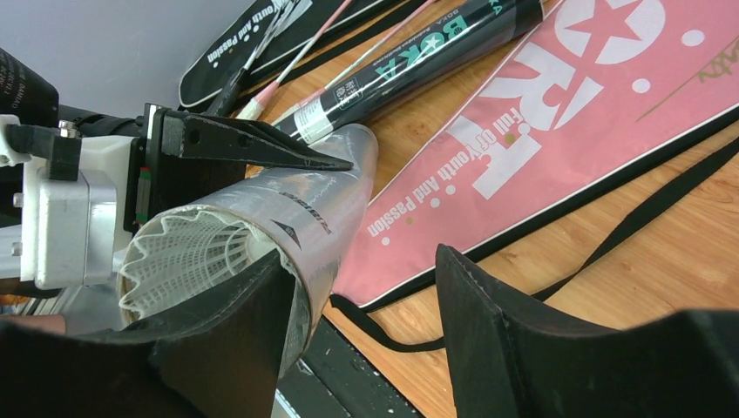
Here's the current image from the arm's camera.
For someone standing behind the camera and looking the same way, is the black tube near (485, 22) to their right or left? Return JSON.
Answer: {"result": "right"}
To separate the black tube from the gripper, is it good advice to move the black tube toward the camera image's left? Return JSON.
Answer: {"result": "no"}
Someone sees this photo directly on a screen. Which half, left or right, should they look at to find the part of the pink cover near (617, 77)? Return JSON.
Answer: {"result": "right"}
